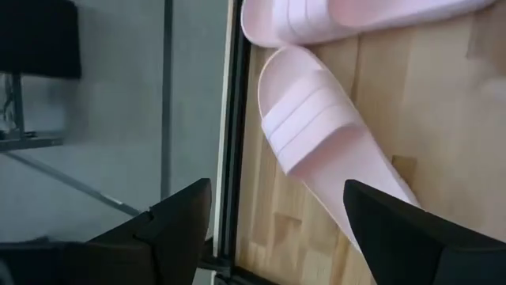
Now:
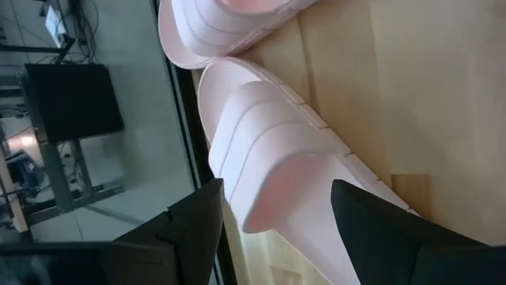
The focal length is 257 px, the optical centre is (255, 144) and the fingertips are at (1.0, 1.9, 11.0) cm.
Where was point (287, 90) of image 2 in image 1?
[339, 84]
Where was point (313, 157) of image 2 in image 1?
[353, 130]
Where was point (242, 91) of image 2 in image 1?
[315, 74]
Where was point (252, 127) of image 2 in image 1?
[320, 102]
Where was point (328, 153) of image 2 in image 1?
[364, 130]
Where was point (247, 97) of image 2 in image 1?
[317, 80]
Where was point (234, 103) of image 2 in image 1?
[307, 82]
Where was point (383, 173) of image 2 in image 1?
[388, 153]
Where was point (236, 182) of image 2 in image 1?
[290, 140]
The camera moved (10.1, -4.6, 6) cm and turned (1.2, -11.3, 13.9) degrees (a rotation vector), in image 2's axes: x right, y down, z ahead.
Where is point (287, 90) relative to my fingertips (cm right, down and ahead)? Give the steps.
Match in image 1: (339, 84)
Lens distortion: small
Without the rotation = (339, 84) rotated by (-1.2, 11.3, -13.9) degrees = (380, 59)
Parallax in x = 380 − 287 = 93 px
Pixels from centre = 380 − 255 = 125 px
Depth = (focal length × move right − pixels from centre × move ahead) / parallax = (257 × 10.1 − 125 × 6) / 93 = (2595.7 − 750) / 93 = 1845.7 / 93 = 19.8 cm
Right of the camera = (x − centre x) × depth / focal length = (287 − 255) × 19.8 / 257 = 2.5 cm
Down from the camera = (y − centre y) × depth / focal length = (90 − 144) × 19.8 / 257 = -4.2 cm
Offset = (right, down, depth) − fingertips = (2.5, -4.2, 19.8) − (1.0, 1.9, 11.0) = (1.5, -6.1, 8.8) cm
Would the fingertips close on that exact spot? no
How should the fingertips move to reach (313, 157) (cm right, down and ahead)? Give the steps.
Match in image 1: (353, 130)
Lens distortion: small
Without the rotation = (353, 130) rotated by (-1.2, 11.3, -13.9) degrees = (409, 102)
Parallax in x = 409 − 313 = 96 px
Pixels from centre = 409 − 255 = 154 px
Depth = (focal length × move right − pixels from centre × move ahead) / parallax = (257 × 10.1 − 154 × 6) / 96 = (2595.7 − 924) / 96 = 1671.7 / 96 = 17.4 cm
Right of the camera = (x − centre x) × depth / focal length = (313 − 255) × 17.4 / 257 = 3.9 cm
Down from the camera = (y − centre y) × depth / focal length = (157 − 144) × 17.4 / 257 = 0.9 cm
Offset = (right, down, depth) − fingertips = (3.9, 0.9, 17.4) − (1.0, 1.9, 11.0) = (2.9, -1.0, 6.4) cm
Would the fingertips close on that exact spot? no
